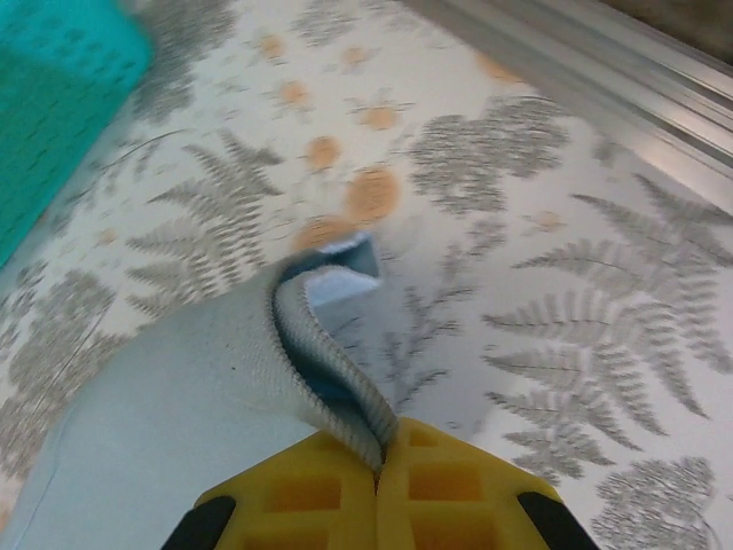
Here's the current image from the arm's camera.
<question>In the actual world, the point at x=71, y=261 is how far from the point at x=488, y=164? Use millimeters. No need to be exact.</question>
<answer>281 mm</answer>
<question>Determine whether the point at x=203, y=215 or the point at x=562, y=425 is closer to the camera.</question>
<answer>The point at x=562, y=425</answer>
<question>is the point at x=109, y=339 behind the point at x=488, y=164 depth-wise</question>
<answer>Yes</answer>
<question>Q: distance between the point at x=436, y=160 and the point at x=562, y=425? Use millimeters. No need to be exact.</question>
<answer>143 mm</answer>
